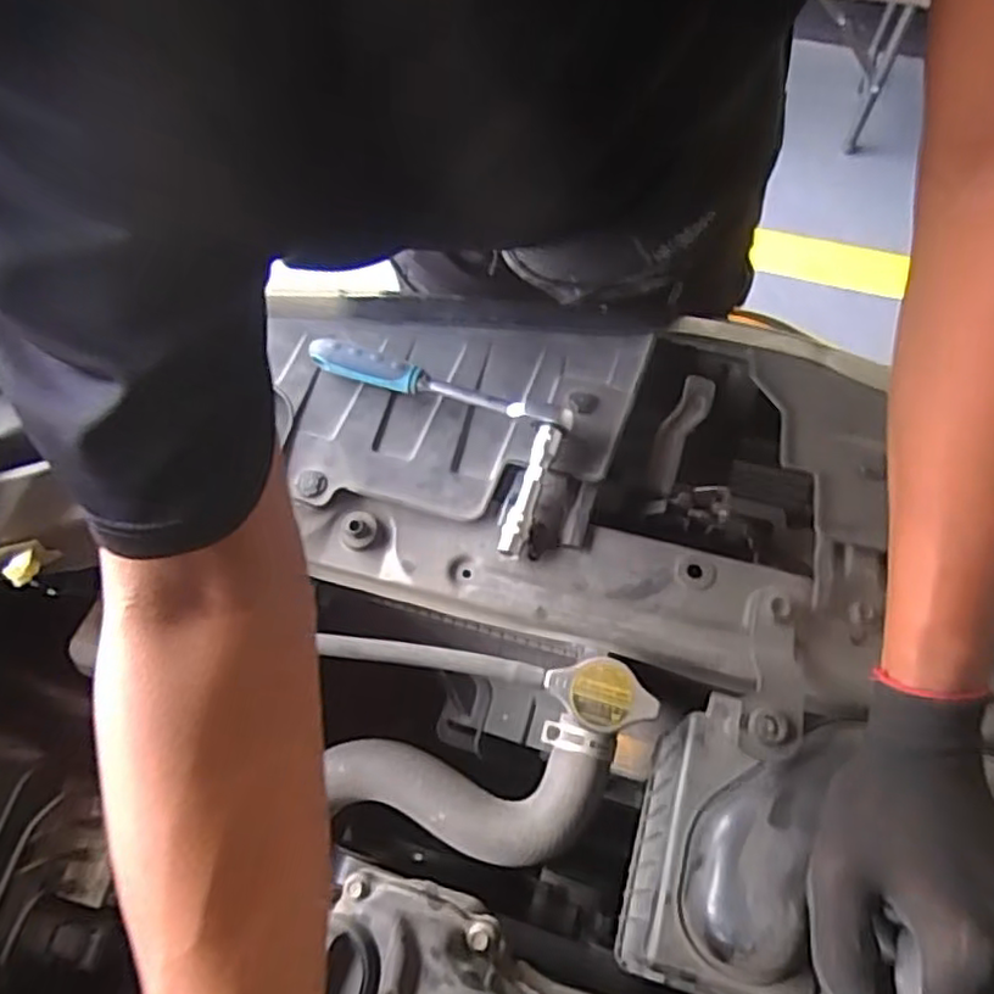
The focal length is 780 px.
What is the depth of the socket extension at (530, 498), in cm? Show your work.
Endpoints: (551, 424), (506, 556)
Real size ≈ 9.1 cm
Size in pixels = sqrt((551 - 506)^2 + (556 - 424)^2) = 139 px
Distance = focal length * real size / size in pixels = 780 * 9.1 / 139 = 51.1 cm
